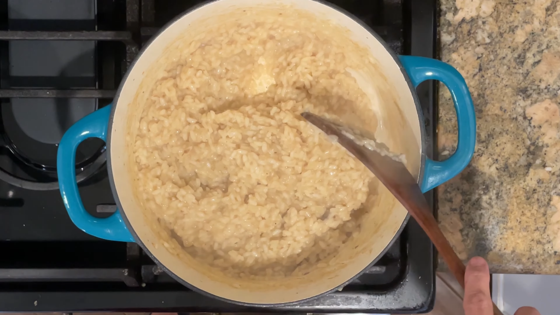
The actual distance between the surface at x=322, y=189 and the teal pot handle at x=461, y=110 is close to 150 mm.
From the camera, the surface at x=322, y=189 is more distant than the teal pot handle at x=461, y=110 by 78 mm.
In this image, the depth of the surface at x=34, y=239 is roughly 501 mm.
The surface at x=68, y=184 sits 415 mm from the camera.
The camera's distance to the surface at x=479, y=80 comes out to 497 mm.
